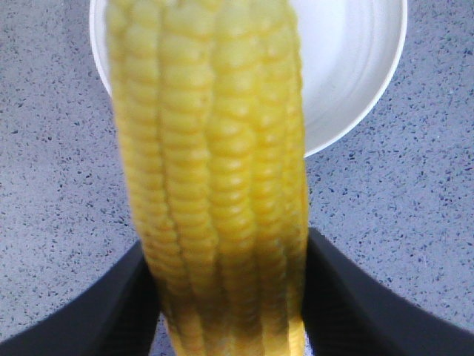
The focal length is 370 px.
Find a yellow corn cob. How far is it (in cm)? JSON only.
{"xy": [206, 79], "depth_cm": 7.1}
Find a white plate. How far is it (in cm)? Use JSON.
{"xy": [352, 38], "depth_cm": 24.0}
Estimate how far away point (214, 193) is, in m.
0.080
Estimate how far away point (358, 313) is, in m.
0.074
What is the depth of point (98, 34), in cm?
23.5
